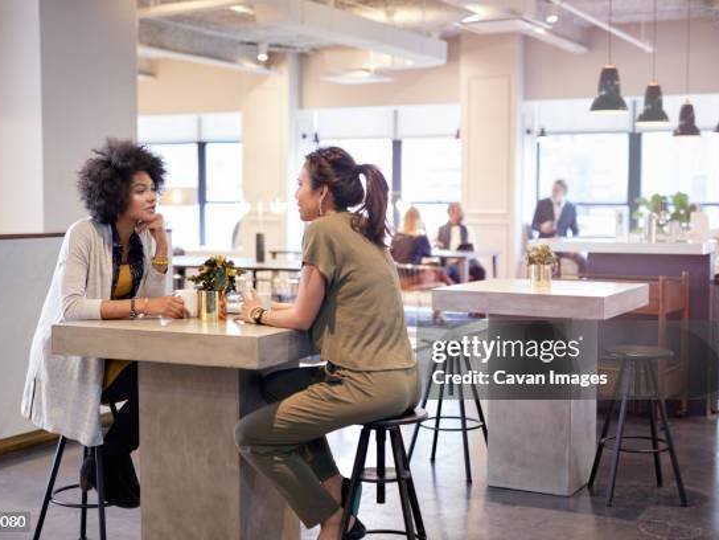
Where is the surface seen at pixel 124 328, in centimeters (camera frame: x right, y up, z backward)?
(-73, -18, -323)

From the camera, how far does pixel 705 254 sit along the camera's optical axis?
6.37 metres

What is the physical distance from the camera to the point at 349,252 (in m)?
3.18

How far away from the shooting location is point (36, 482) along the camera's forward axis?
4.74m

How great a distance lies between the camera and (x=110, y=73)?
634 cm

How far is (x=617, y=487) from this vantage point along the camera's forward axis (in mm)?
4733

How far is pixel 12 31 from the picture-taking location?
594cm

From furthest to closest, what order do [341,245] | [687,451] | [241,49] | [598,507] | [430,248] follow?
[241,49] → [430,248] → [687,451] → [598,507] → [341,245]

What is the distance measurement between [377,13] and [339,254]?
7.59 m

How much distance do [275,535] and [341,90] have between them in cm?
1088

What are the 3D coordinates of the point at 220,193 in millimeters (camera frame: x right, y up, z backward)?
(-2161, 1177, -16110)

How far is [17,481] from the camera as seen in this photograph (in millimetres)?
4758

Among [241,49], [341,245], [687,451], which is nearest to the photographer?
[341,245]

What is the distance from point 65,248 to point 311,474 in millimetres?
1174

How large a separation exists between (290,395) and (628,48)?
10206 millimetres

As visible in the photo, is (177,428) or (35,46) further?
(35,46)

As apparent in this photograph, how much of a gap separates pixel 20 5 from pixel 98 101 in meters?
0.70

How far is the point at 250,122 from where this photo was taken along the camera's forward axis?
13854 mm

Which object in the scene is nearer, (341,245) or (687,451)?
(341,245)

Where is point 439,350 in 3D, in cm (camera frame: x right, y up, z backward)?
(40, -40, -517)

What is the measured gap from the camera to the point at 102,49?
20.6 feet

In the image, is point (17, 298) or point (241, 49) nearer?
point (17, 298)

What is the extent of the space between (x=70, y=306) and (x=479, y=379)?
2254mm
